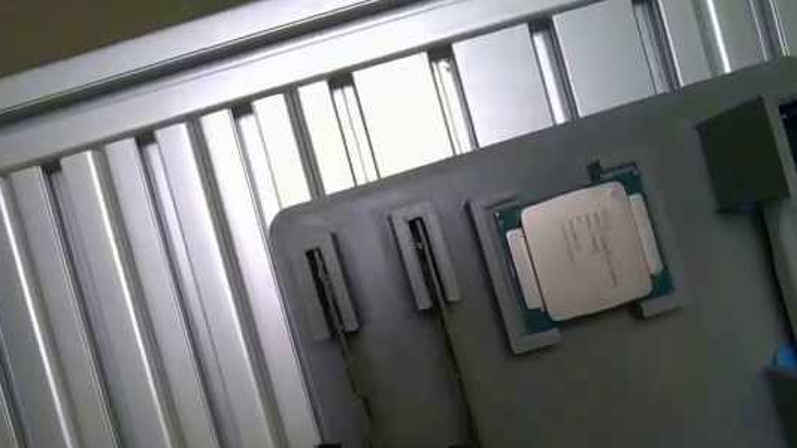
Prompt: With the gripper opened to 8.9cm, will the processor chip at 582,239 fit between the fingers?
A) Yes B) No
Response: A) Yes

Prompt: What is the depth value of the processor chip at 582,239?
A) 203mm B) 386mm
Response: A) 203mm

